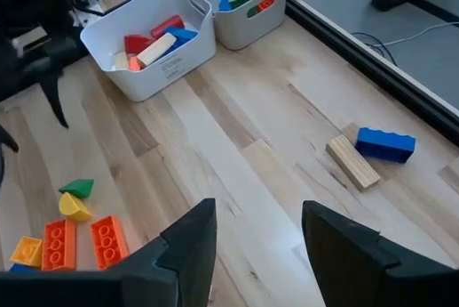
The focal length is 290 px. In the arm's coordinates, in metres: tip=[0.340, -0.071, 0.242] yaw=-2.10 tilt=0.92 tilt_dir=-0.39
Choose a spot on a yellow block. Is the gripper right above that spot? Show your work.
Yellow block: pixel (74, 209)
Spot straight below the gripper: (283, 295)
Error right in the image ~ -0.260 m
Error up in the image ~ 0.102 m
Image right, in the arm's axes = (cos(yaw), sin(yaw)) = (cos(-2.10), sin(-2.10)) = (-0.505, -0.863)
Image up, in the arm's axes = (-sin(yaw), cos(yaw)) = (0.863, -0.505)
Move = error right * image right + error up * image up = -0.260 * (-0.505, -0.863) + 0.102 * (0.863, -0.505) = (0.219, 0.173) m
Goal = tip + move = (0.340, -0.071) + (0.219, 0.173) = (0.559, 0.102) m
Distance to move = sqrt(0.219**2 + 0.173**2) = 0.279 m
Lined up (within 0.02 m)? 0.279 >= 0.02, so no
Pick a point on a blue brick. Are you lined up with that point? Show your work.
Blue brick: pixel (387, 146)
Spot straight below the gripper: (283, 295)
Error right in the image ~ 0.138 m
Error up in the image ~ 0.156 m
Image right, in the arm's axes = (cos(yaw), sin(yaw)) = (cos(-2.10), sin(-2.10)) = (-0.505, -0.863)
Image up, in the arm's axes = (-sin(yaw), cos(yaw)) = (0.863, -0.505)
Move = error right * image right + error up * image up = 0.138 * (-0.505, -0.863) + 0.156 * (0.863, -0.505) = (0.065, -0.198) m
Goal = tip + move = (0.340, -0.071) + (0.065, -0.198) = (0.405, -0.269) m
Distance to move = sqrt(0.065**2 + (-0.198)**2) = 0.208 m
Lined up (within 0.02 m)? 0.208 >= 0.02, so no
